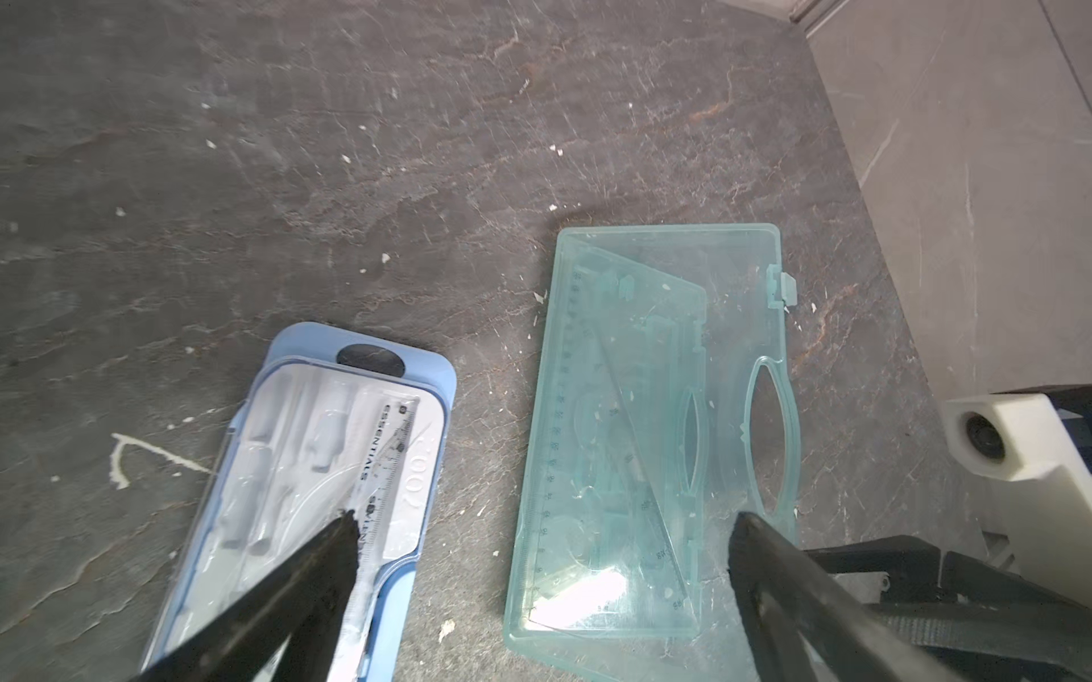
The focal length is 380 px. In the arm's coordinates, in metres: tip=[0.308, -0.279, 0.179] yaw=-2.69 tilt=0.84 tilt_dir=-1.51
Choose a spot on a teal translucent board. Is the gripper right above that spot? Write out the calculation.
Teal translucent board: pixel (669, 299)
Where the gripper would land: (442, 487)
Gap right in the picture ~ 0.187 m
Gap up in the picture ~ 0.141 m
Picture right, in the arm's axes = (cos(yaw), sin(yaw)) = (cos(-2.69), sin(-2.69)) = (-0.900, -0.436)
Picture up, in the arm's axes = (-sin(yaw), cos(yaw)) = (0.436, -0.900)
Move = gap right * picture right + gap up * picture up = 0.187 * (-0.900, -0.436) + 0.141 * (0.436, -0.900) = (-0.107, -0.208) m
Target = tip + move = (0.308, -0.279) + (-0.107, -0.208) = (0.201, -0.487) m
Length of the move = sqrt((-0.107)**2 + (-0.208)**2) = 0.234 m
Lined up (within 0.02 m)? 0.234 >= 0.02, so no
